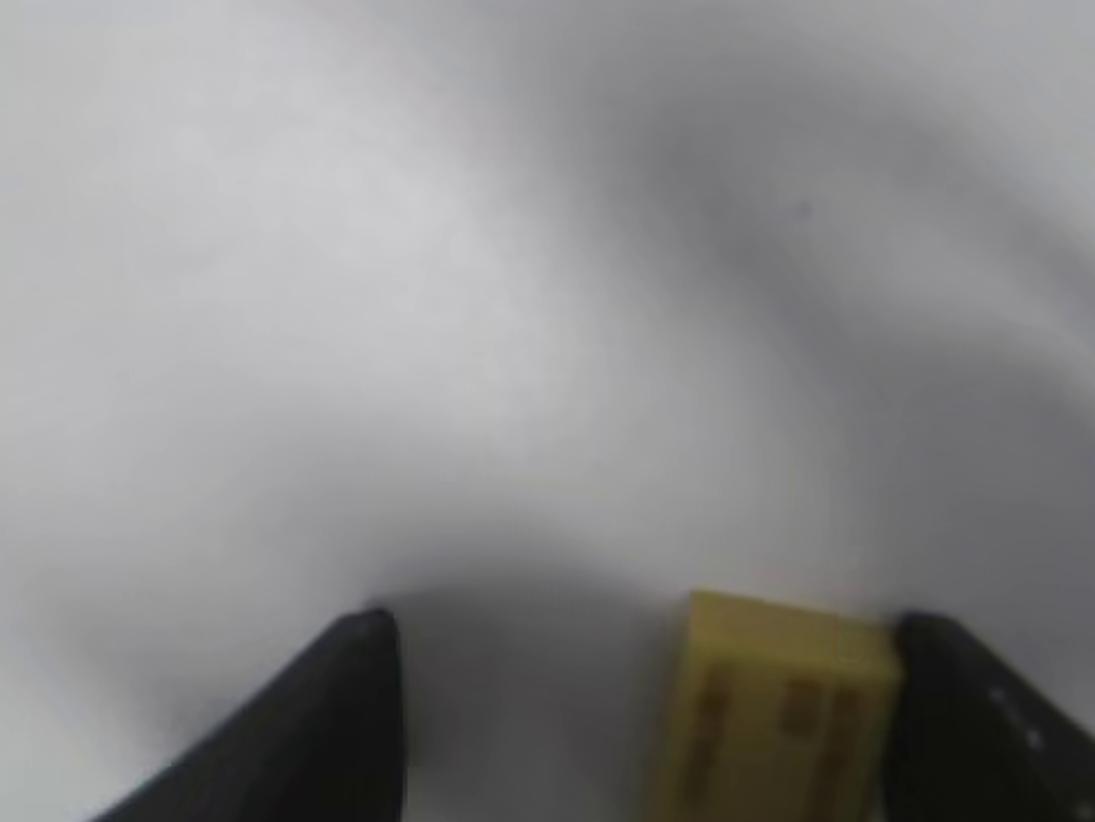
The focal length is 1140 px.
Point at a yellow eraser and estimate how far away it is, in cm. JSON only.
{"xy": [772, 802], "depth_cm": 11.4}
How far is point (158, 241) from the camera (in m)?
0.114
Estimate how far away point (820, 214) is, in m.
0.111
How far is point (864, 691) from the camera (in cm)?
11.1
